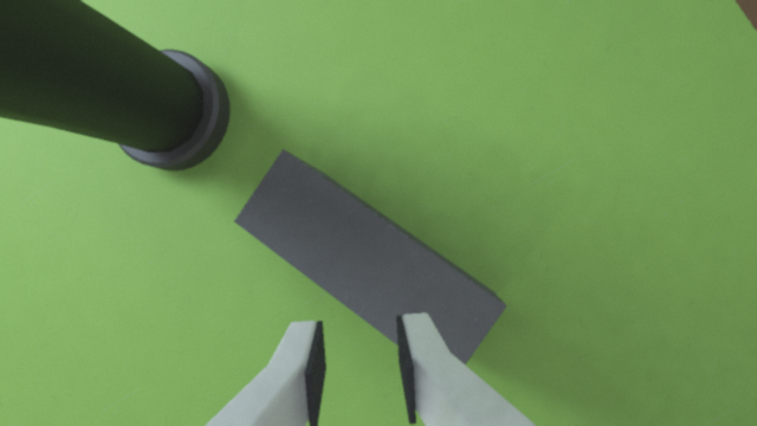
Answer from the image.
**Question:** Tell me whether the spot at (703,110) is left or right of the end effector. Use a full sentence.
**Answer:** Horizontally, the spot at (703,110) is offset from the gripper to the right.

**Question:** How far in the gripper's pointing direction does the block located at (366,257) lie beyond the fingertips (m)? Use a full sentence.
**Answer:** Along the tool axis, the block located at (366,257) sits beyond the tool tip by 0.092 m.

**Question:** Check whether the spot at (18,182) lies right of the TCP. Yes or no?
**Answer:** No

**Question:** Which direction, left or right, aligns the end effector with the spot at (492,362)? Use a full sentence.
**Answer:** The spot at (492,362) lies to the gripper's right.

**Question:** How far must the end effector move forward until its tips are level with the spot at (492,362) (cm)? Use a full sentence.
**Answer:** The spot at (492,362) lies ahead of the gripper tips, along the gripper axis, by 13.6 cm.

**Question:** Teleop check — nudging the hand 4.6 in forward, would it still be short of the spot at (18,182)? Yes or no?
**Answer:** Yes

